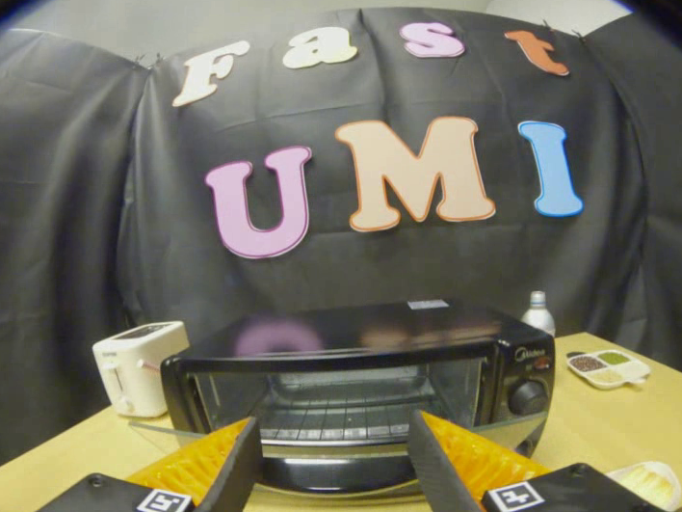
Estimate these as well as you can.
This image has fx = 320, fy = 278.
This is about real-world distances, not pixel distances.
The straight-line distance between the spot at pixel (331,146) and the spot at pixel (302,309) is 487 mm.
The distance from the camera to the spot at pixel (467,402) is 261 mm.
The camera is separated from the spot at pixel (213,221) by 835 mm.
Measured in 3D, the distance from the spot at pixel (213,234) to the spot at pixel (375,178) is 467 mm.
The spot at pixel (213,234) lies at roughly 833 mm from the camera.
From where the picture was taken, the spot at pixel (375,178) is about 750 mm away.
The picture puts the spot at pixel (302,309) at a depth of 784 mm.
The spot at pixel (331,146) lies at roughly 774 mm from the camera.
